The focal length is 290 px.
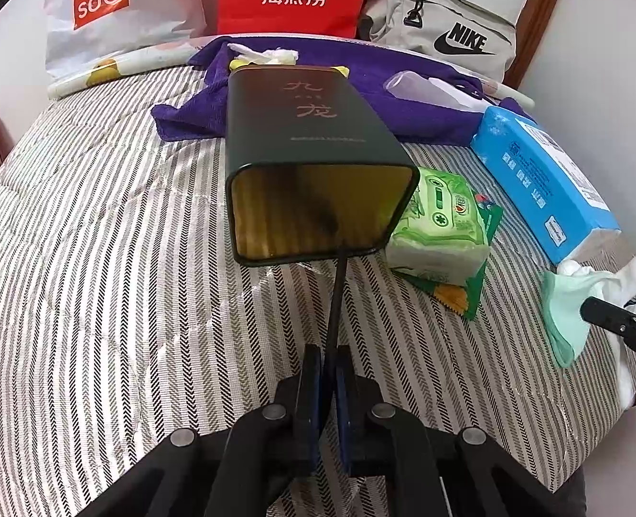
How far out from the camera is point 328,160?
0.103 meters

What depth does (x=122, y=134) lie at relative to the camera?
205 mm

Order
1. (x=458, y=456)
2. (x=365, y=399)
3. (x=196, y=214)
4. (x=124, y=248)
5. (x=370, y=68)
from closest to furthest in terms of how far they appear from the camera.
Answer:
(x=458, y=456)
(x=365, y=399)
(x=124, y=248)
(x=196, y=214)
(x=370, y=68)

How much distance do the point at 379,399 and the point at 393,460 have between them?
0.026m

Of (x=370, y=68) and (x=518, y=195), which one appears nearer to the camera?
(x=518, y=195)

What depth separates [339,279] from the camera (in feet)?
0.458

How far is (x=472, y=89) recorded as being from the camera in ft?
1.045

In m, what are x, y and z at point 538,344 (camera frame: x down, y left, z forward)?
(0.053, -0.143, 0.145)

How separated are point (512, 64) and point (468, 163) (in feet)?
2.115

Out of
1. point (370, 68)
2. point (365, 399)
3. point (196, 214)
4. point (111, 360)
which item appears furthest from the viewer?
point (370, 68)

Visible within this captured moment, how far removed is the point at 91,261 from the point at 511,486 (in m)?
0.205

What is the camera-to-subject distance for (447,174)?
178mm

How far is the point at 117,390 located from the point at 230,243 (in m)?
0.094

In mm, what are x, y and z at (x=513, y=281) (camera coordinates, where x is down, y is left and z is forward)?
(14, -135, 170)

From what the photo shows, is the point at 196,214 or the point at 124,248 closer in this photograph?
the point at 124,248

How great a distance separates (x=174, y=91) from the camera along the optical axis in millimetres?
256

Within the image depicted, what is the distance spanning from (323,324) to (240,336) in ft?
0.126

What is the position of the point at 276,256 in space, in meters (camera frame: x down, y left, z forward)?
(-0.001, 0.020, 0.144)

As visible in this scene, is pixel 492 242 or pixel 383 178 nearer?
pixel 383 178

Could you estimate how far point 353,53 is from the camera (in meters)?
0.332

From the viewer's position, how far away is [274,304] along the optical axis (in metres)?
0.136

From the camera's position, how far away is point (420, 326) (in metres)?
0.141

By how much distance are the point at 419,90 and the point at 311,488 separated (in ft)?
1.182
